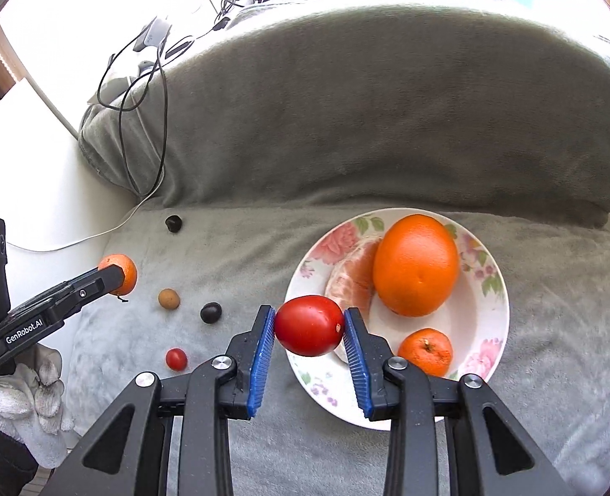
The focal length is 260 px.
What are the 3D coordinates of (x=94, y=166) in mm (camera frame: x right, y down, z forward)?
(-392, -151, 343)

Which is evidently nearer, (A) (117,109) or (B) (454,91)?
(B) (454,91)

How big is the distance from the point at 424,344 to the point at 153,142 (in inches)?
15.23

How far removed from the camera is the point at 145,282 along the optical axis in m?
0.319

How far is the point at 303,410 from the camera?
0.610 feet

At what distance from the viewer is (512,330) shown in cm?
15.8

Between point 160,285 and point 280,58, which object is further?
point 160,285

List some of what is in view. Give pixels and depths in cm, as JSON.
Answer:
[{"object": "flowered plate", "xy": [493, 319], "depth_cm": 15.1}, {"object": "dark fruit", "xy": [211, 312], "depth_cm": 24.5}, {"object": "grey blanket", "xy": [388, 131], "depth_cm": 20.4}, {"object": "peeled segment", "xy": [353, 273], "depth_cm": 19.7}, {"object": "small tangerine", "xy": [426, 352], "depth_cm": 14.9}, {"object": "brown fruit", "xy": [169, 298], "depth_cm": 27.2}]

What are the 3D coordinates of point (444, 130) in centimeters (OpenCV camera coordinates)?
(11.9, -10.0, 18.0)

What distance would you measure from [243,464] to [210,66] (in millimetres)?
362

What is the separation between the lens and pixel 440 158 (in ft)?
0.674

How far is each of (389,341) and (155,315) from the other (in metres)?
0.278

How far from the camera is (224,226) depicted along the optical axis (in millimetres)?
314

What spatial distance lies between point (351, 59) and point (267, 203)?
8.54 inches

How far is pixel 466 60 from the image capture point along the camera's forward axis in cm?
12.0

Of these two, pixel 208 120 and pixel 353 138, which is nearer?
pixel 353 138

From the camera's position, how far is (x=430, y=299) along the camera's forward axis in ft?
0.509

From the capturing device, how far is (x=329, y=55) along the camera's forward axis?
0.157m
